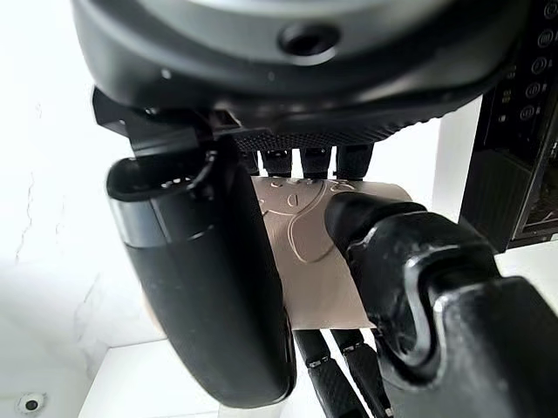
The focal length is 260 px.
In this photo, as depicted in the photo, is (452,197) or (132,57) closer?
(132,57)

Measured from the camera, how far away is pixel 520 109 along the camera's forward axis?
0.30m

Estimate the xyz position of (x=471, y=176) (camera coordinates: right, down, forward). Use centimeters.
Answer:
(25.2, -5.3, 34.5)

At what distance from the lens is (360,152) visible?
12.1cm

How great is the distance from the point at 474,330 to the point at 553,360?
0.01 meters

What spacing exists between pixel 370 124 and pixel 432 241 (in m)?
0.03

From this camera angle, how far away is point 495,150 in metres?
0.33

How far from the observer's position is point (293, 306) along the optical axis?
0.337 feet

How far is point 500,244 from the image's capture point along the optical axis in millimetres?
427

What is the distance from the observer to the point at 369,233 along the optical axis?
0.225 ft

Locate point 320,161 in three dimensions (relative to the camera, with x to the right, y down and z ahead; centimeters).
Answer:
(2.0, -2.6, 12.4)

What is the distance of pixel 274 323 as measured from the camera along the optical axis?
0.256 ft

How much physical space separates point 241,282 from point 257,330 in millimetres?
17

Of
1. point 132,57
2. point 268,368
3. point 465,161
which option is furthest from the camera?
point 465,161

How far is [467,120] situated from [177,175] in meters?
0.33

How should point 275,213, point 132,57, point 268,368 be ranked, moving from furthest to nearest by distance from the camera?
point 275,213 > point 268,368 > point 132,57

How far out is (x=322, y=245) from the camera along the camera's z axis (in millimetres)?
105

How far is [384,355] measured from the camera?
0.208ft

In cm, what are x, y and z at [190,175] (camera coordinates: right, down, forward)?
(-2.0, -0.9, 5.9)

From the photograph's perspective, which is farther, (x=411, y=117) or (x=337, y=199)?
(x=337, y=199)

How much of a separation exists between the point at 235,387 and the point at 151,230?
55 mm

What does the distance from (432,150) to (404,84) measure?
0.30 meters

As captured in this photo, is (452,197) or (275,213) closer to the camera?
(275,213)
